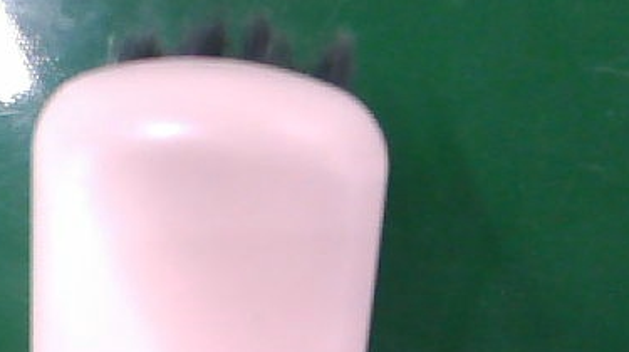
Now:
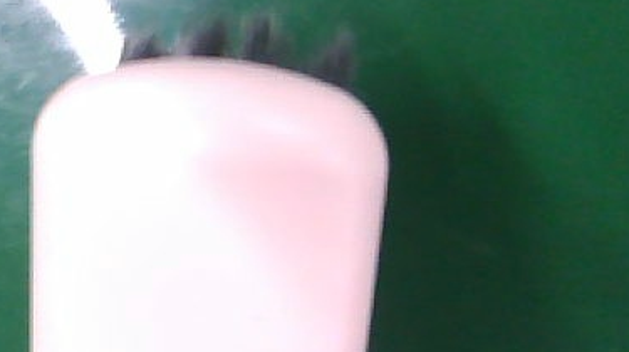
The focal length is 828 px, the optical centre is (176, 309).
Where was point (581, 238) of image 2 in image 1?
[395, 278]
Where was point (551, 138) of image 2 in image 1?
hidden
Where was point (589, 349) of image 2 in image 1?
out of view
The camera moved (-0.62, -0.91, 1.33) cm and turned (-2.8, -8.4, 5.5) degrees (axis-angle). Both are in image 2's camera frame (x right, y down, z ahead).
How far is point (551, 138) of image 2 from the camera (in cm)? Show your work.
Same point in image 1: hidden, so can't triangulate
Estimated depth ≈ 18.4 cm
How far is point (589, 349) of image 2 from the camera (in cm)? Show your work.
Same point in image 1: out of view, so can't triangulate
Estimated depth ≈ 19.7 cm
